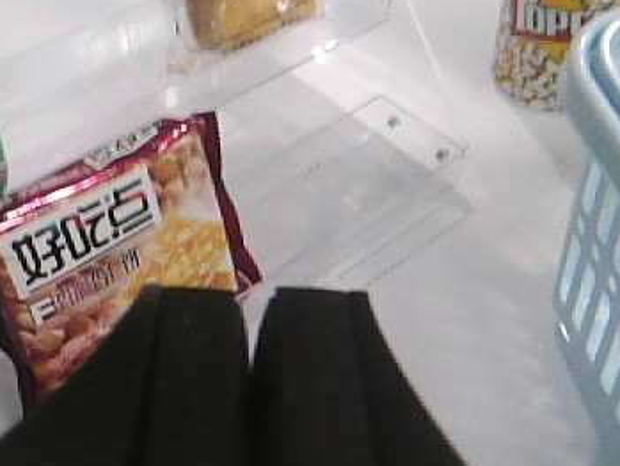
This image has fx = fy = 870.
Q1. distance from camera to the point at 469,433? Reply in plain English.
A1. Roughly 0.476 metres from the viewpoint.

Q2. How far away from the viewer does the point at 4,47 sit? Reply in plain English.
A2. 0.680 metres or so.

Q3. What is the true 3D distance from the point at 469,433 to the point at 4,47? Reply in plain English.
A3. I get 0.462 metres.

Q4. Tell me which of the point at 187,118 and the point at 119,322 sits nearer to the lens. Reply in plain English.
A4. The closer one is the point at 119,322.

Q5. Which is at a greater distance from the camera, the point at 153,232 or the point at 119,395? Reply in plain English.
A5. The point at 153,232, by depth.

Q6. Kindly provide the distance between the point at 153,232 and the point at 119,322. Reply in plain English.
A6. Estimated: 0.336 metres.

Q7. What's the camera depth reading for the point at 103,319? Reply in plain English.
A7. Estimated at 0.433 metres.

